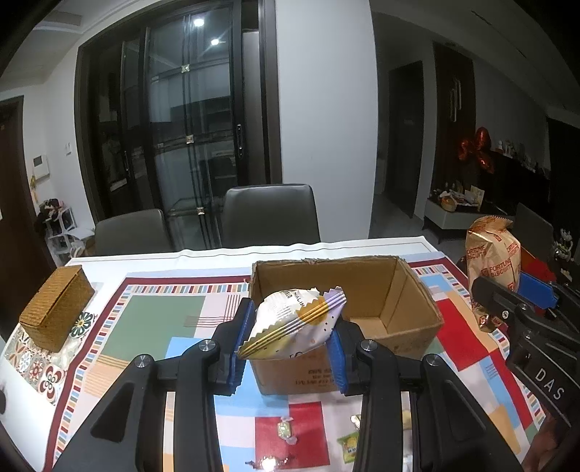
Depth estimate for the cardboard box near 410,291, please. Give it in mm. About 293mm.
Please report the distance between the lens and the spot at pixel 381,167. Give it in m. About 3.187m.
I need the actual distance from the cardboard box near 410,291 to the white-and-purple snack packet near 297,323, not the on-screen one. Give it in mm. About 277mm.
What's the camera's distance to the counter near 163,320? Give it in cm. About 41.5cm.
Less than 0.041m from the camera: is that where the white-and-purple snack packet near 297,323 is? Nope.
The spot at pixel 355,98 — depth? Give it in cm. About 104.8cm.
